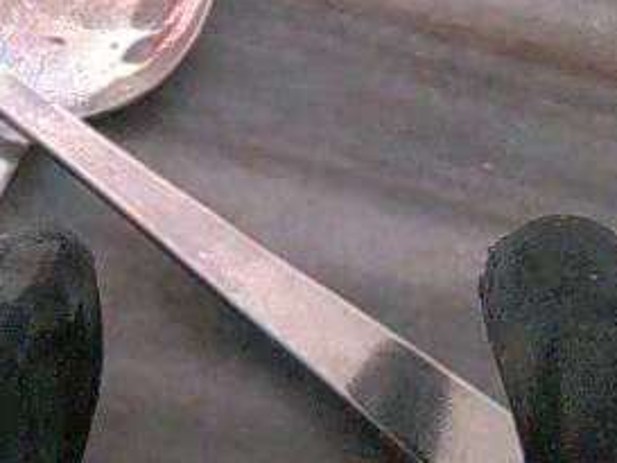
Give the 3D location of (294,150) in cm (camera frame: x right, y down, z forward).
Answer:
(-0.3, -1.2, 13.0)

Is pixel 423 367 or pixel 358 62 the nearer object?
pixel 423 367

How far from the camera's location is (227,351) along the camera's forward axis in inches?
4.33

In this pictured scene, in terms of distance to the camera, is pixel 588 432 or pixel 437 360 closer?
pixel 588 432

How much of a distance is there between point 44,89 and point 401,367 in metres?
0.060

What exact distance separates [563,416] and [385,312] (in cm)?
3.8

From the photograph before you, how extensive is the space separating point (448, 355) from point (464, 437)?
1.1 centimetres

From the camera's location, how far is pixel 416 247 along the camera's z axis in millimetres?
126

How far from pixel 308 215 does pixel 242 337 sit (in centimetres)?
2.1

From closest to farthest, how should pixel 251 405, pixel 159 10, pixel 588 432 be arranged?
pixel 588 432 < pixel 251 405 < pixel 159 10

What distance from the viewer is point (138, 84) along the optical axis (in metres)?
0.121

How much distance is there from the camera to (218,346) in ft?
0.360

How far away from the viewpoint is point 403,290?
0.122 m

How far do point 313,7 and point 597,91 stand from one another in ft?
0.162

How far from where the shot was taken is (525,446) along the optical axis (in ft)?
0.324

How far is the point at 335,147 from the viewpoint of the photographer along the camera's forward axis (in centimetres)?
13.2

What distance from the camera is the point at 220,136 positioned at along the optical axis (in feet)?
0.418

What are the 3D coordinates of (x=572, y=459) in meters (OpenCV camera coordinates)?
(0.022, 0.019, 0.081)

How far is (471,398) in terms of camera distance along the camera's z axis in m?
0.114

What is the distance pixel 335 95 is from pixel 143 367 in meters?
0.054

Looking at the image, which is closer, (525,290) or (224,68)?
(525,290)

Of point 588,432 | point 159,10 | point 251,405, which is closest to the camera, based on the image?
point 588,432

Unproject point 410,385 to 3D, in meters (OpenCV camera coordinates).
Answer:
(0.012, 0.019, 0.113)
